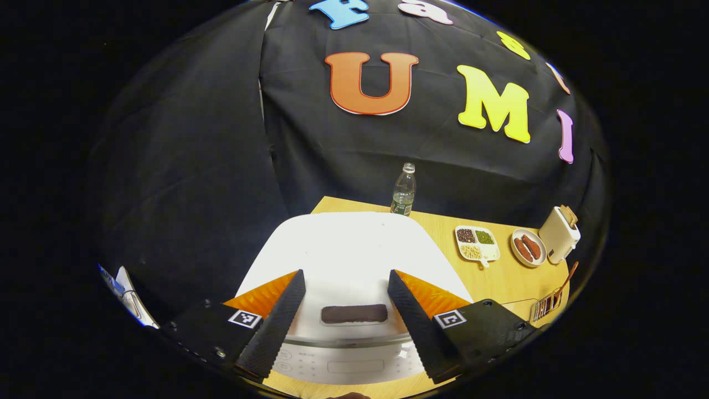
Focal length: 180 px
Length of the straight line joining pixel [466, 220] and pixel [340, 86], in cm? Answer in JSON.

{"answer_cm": 66}

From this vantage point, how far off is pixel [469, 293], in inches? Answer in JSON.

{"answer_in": 12}

